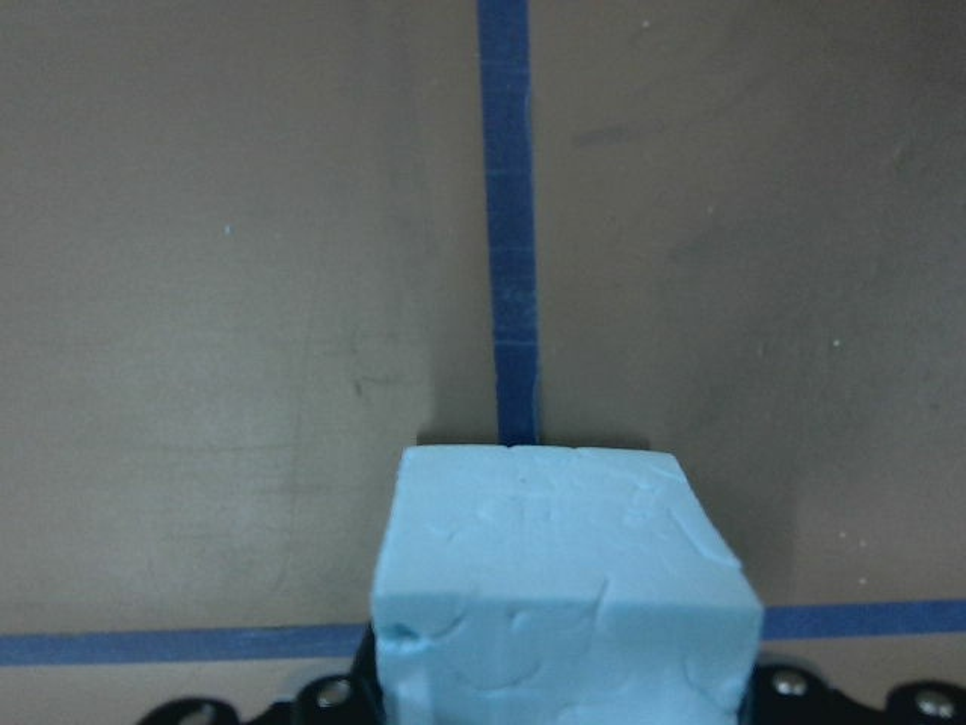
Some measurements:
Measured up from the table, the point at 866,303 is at 0 cm.
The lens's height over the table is 15 cm.
